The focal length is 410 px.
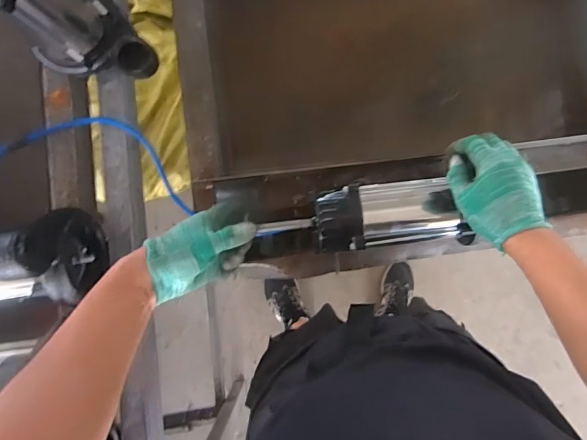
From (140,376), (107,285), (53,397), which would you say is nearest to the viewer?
(53,397)

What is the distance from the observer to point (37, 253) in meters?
0.49

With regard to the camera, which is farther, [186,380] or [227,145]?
[186,380]

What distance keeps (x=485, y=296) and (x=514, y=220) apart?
3.555ft

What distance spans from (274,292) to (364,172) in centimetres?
79.0

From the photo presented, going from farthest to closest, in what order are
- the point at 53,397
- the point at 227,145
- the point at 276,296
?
the point at 276,296 > the point at 227,145 > the point at 53,397

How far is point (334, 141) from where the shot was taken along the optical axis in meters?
0.81

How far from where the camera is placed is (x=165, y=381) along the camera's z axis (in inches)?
53.68

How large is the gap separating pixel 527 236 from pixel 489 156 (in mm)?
96

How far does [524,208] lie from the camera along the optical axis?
1.341 ft

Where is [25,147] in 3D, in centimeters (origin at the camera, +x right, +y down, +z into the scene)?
(-36.7, -10.5, 64.5)

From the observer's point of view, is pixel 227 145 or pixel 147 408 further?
pixel 227 145

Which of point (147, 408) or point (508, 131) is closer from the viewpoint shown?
point (147, 408)

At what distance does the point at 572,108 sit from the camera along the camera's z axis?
0.74 m

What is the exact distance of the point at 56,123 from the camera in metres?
0.65

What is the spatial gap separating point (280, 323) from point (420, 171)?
870 mm

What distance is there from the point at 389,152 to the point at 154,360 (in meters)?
0.54

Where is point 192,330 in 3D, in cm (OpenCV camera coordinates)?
(-30.6, 35.1, 140.7)

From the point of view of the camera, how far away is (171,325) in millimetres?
1382

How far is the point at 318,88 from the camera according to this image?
0.80 m

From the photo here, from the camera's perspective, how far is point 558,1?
28.36 inches

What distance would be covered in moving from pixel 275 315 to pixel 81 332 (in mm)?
959

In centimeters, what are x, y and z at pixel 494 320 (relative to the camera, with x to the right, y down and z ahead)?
(70.2, 34.9, 134.4)
